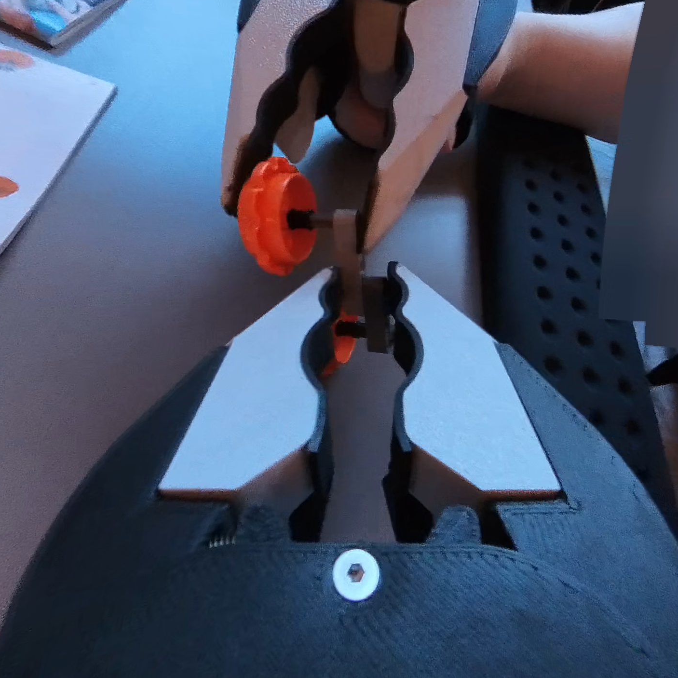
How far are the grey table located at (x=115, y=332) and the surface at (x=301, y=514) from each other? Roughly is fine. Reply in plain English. ~4 in
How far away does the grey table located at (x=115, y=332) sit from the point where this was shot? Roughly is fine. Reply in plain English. Estimated at 6 in.
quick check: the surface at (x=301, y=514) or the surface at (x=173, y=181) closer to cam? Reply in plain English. It looks like the surface at (x=301, y=514) is nearer.
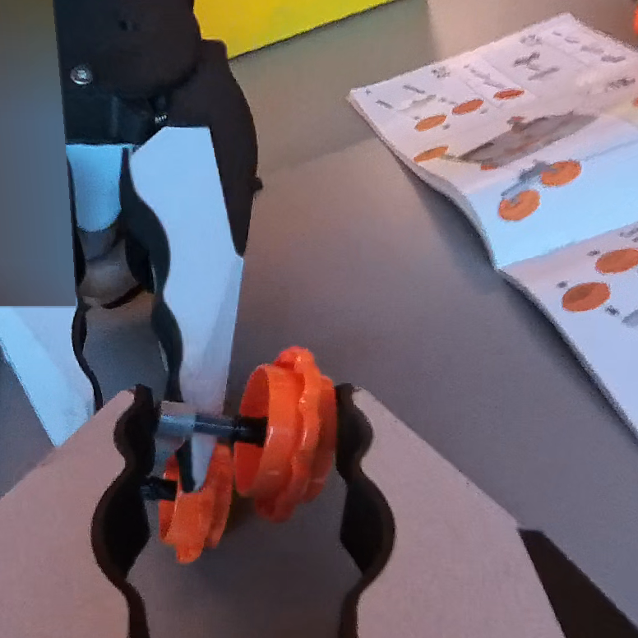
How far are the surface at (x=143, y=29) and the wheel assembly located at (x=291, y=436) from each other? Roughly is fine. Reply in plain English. ~5 in
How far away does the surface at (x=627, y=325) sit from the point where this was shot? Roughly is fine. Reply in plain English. Estimated at 9 in.
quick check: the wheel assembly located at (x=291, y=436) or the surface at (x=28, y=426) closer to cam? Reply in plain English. It looks like the wheel assembly located at (x=291, y=436) is nearer.
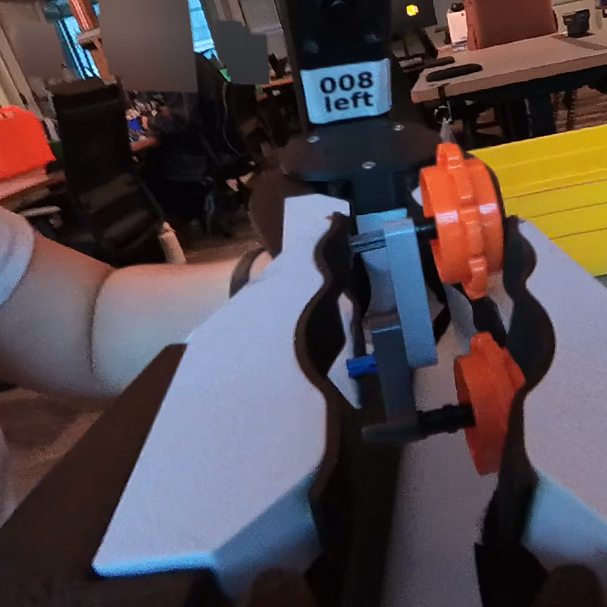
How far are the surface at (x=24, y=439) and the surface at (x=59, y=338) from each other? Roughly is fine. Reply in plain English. ~74 in
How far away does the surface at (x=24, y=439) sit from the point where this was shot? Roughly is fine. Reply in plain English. Estimated at 85 in.
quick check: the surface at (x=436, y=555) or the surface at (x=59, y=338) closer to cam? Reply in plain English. It looks like the surface at (x=436, y=555) is nearer.
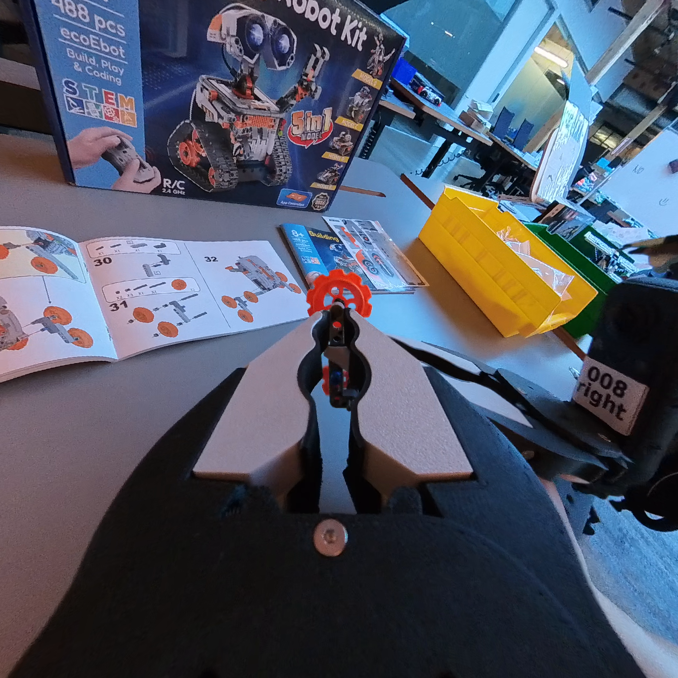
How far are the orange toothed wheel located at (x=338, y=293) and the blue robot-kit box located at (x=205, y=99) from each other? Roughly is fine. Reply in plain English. ~10 in
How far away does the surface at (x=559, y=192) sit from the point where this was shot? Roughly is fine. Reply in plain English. Estimated at 45 in.
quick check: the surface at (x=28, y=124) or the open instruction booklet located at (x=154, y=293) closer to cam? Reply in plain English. It looks like the open instruction booklet located at (x=154, y=293) is nearer.
